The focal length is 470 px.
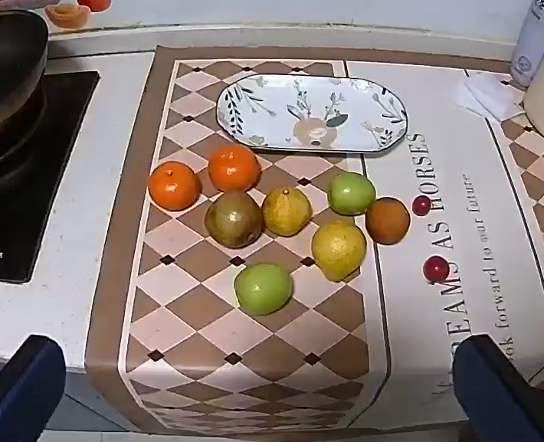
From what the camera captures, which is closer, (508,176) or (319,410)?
(319,410)

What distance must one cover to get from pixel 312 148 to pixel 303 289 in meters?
0.21

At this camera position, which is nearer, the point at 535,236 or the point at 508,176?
the point at 535,236

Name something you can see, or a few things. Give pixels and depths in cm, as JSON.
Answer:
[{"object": "oval patterned plate", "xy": [312, 113], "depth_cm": 69.4}, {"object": "desk", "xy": [116, 140], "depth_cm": 66.8}, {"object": "brown pear", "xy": [233, 219], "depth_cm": 53.2}, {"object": "checked cloth", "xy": [254, 355], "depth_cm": 49.4}]

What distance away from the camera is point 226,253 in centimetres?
56.5

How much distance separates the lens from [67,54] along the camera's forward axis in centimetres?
78.4

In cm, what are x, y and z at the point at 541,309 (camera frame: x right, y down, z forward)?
(34.3, 11.5, 52.2)

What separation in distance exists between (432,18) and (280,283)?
0.57m

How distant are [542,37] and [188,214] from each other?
0.66 m

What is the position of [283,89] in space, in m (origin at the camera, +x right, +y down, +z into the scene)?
(0.018, -0.206, 0.717)

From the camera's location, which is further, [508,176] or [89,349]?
[508,176]

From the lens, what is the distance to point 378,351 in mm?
497

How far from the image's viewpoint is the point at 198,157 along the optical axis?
0.65m

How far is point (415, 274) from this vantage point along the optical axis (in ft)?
1.81

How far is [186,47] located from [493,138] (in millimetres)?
550

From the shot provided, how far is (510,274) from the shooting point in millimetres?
551

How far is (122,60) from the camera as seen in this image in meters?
0.78

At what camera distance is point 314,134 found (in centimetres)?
67.1
